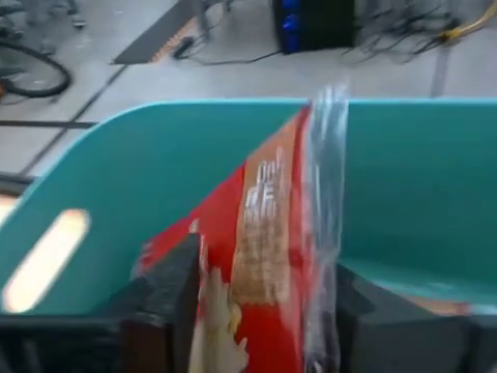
For the popcorn bag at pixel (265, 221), what's the left/right correction for the gripper (centimetres)?
right by 0.5
depth of the popcorn bag
I need it in centimetres.
7.9
